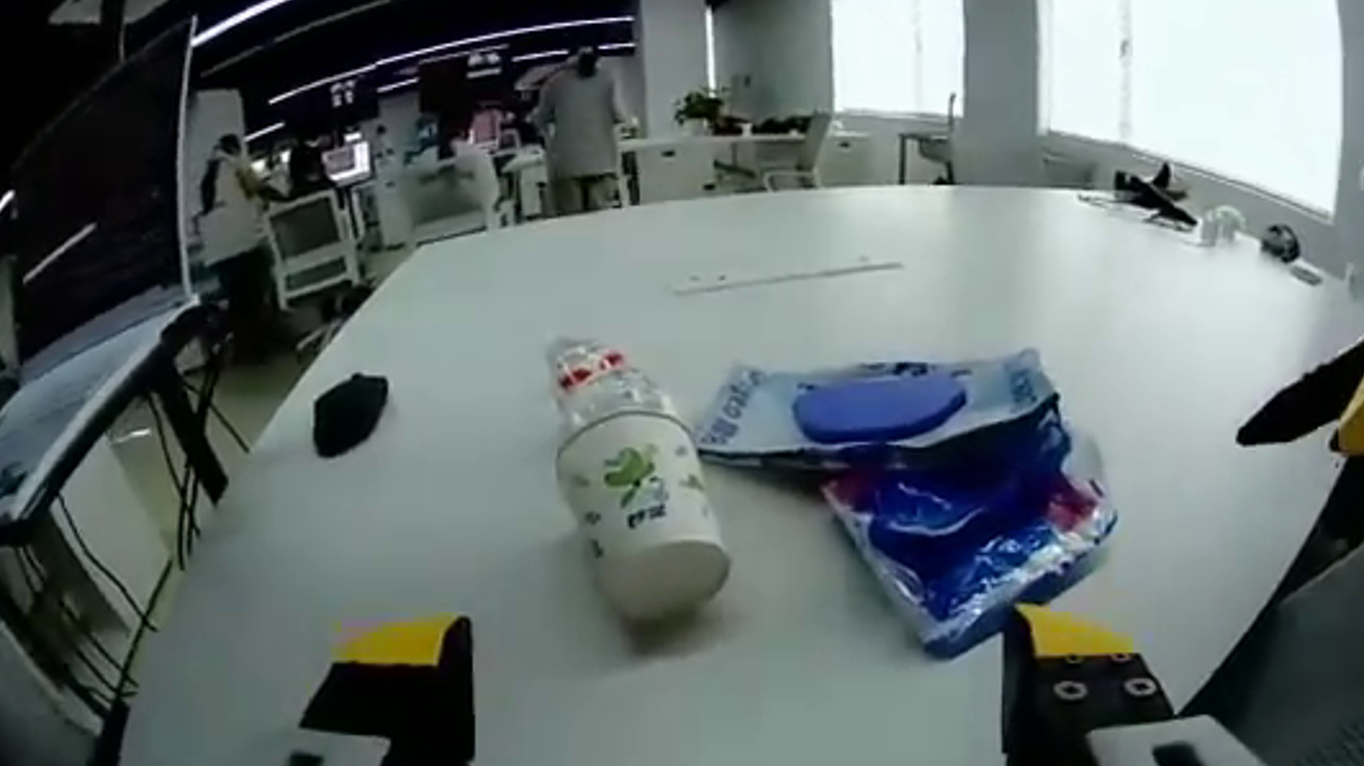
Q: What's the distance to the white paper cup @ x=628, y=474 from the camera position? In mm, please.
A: approximately 223 mm
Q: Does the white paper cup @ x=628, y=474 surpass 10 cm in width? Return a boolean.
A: false
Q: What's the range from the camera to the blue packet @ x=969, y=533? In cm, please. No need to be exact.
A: approximately 23 cm
